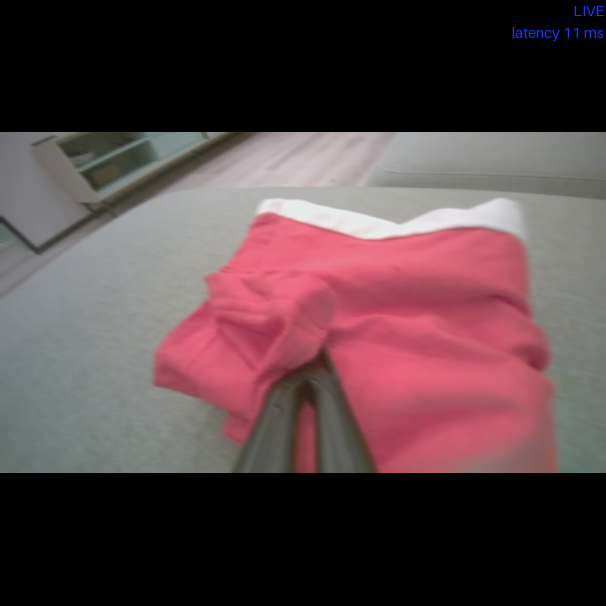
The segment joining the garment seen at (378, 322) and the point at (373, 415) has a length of 4 centimetres.
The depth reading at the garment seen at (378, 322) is 10 centimetres.
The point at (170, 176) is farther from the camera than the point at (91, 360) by 177 centimetres.
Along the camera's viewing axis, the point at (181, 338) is 10 centimetres out.
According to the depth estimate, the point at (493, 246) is 10 centimetres from the camera.
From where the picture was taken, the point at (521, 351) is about 9 centimetres away.
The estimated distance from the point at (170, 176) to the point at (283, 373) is 252 centimetres.
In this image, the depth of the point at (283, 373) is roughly 8 centimetres.
